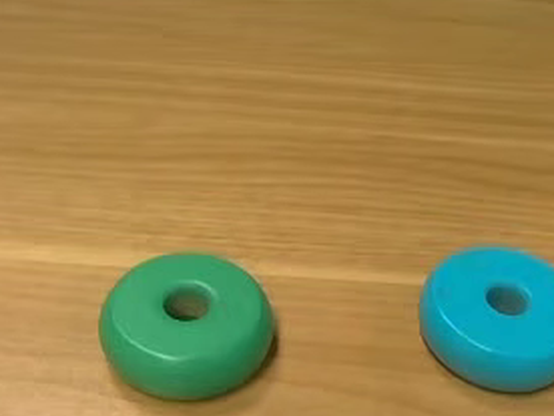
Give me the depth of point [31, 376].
10.4 in.
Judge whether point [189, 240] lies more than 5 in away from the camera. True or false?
True.
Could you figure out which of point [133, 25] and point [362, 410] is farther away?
Point [133, 25].
